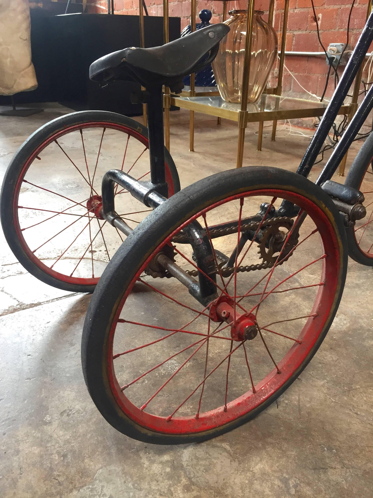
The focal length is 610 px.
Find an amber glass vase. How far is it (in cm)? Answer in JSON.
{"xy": [236, 57], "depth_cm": 180.8}
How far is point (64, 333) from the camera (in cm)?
118.8
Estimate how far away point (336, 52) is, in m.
2.160
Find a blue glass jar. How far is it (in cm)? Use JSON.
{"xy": [207, 71], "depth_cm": 263.3}
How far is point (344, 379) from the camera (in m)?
1.088
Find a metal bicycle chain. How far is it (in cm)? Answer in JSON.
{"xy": [225, 232], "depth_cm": 104.8}
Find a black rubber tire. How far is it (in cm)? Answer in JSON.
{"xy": [137, 258], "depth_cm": 86.2}
